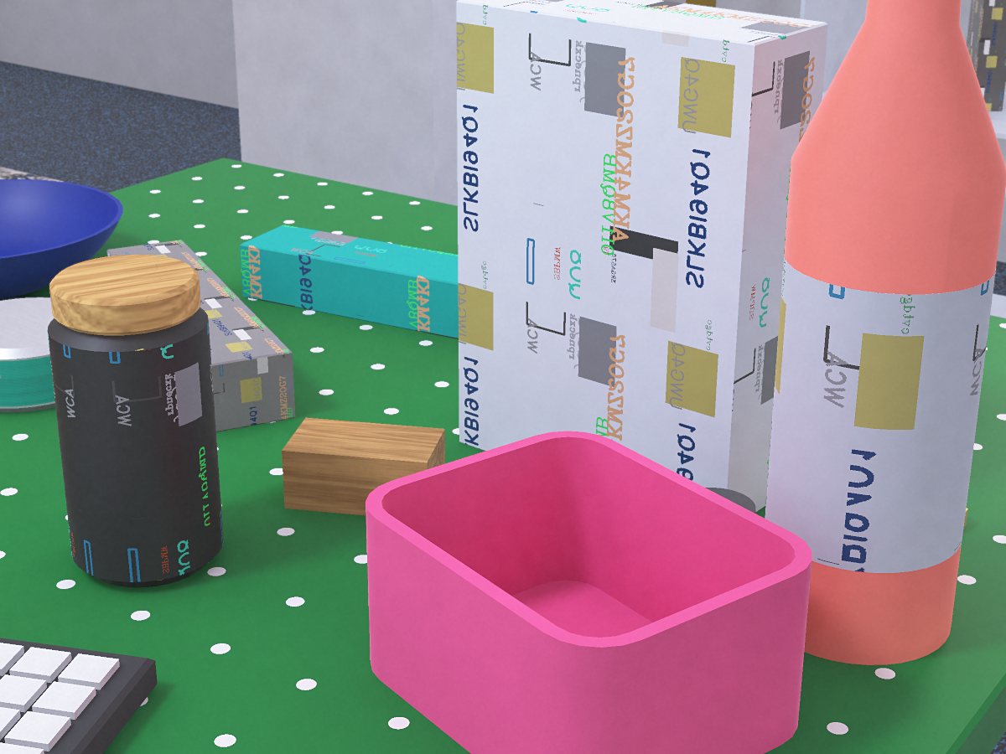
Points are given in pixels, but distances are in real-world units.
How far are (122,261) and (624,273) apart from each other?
0.213 m

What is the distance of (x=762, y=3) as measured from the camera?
11.928 feet

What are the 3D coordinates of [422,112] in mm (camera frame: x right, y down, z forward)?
(-117, -386, 2414)

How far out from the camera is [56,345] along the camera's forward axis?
647 mm

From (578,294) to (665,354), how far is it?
50 mm

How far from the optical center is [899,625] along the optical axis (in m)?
0.625

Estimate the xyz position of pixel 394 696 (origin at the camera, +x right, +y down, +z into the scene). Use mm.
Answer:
(-40, 118, 609)

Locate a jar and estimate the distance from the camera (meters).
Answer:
(136, 419), 0.648 meters

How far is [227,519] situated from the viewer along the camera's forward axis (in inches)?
29.09

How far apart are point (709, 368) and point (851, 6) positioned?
5.612 feet

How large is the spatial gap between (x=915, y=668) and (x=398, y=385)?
347mm

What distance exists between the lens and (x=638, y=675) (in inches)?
20.57

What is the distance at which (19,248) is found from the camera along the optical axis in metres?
1.080

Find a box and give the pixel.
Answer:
(628,224)

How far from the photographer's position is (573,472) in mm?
664

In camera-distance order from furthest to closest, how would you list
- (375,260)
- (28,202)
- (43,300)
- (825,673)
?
(28,202)
(375,260)
(43,300)
(825,673)

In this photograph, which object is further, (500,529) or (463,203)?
(463,203)

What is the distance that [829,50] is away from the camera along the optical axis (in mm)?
2267
